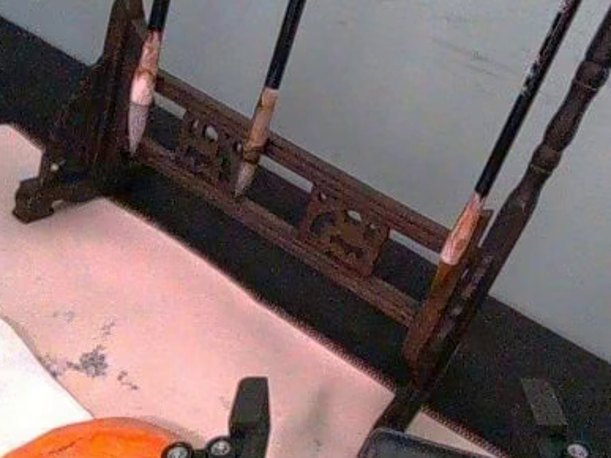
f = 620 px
Pixel (x=333, y=153) — depth?

approximately 0.52 m

Which of pixel (x=294, y=165) or pixel (x=455, y=29) is the shorter distance from the camera?

pixel (x=294, y=165)

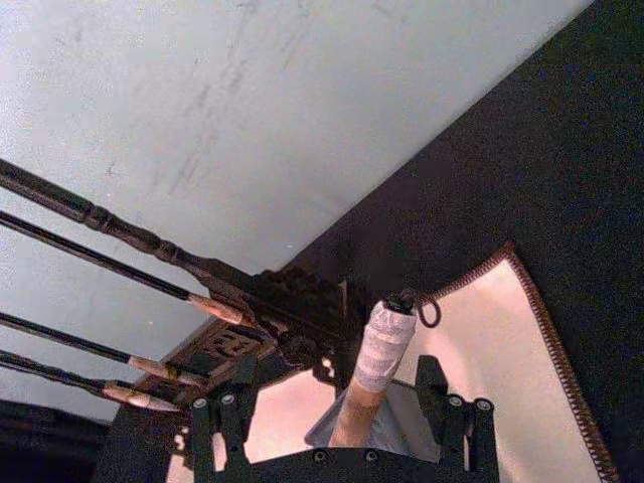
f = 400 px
Pixel (x=164, y=91) — depth?

approximately 0.33 m

Which of pixel (x=41, y=33) or pixel (x=261, y=302) is the shorter distance from the camera?

pixel (x=261, y=302)

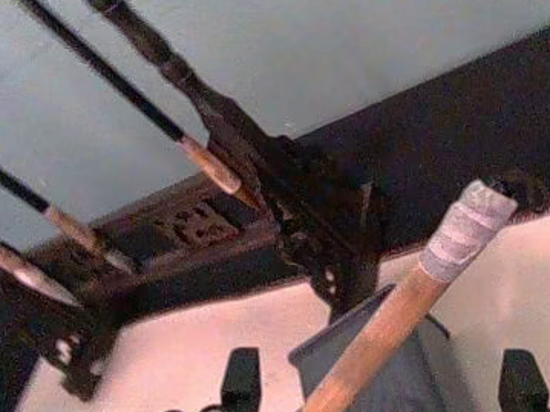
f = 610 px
Pixel (x=207, y=300) — depth?

approximately 0.45 m

